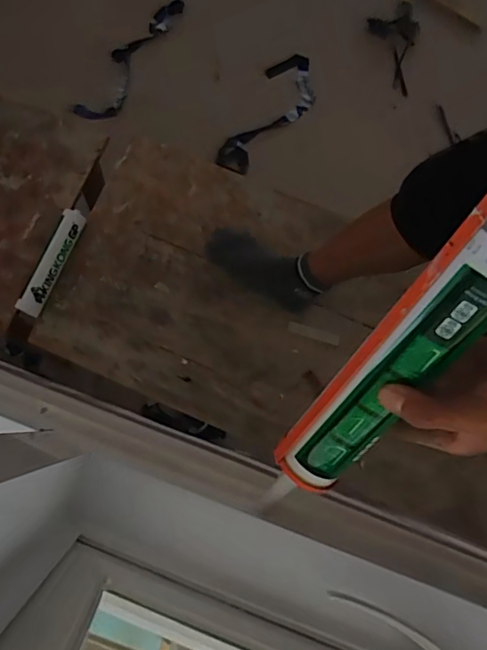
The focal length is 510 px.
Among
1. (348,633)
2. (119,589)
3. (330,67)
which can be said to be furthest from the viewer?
(330,67)

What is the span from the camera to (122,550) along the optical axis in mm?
379

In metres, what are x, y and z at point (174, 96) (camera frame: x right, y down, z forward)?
(-0.261, -0.806, 1.727)

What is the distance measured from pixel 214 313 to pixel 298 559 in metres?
0.60

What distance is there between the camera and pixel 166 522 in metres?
0.40

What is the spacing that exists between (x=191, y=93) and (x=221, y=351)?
119.6cm

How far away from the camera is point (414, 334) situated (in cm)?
32.0

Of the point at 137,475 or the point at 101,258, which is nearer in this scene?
the point at 137,475

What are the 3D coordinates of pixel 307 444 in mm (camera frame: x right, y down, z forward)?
(42, 86, 383)

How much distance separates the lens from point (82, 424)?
0.45 metres

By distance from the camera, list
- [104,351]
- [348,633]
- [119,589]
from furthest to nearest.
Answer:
[104,351] > [348,633] > [119,589]

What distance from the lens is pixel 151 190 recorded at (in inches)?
38.79

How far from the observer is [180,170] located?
100.3 cm

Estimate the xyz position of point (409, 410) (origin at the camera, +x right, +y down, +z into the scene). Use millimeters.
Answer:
(95, 50, 325)

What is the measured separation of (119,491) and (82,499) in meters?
0.03

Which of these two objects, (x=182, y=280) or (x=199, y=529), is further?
(x=182, y=280)

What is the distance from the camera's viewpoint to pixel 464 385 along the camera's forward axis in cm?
32.7

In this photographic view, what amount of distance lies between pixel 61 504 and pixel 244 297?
0.64 metres

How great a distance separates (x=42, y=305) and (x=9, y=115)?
410 millimetres

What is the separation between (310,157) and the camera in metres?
1.83

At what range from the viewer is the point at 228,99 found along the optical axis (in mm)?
1768

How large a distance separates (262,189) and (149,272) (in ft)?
3.13

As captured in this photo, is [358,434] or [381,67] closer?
[358,434]
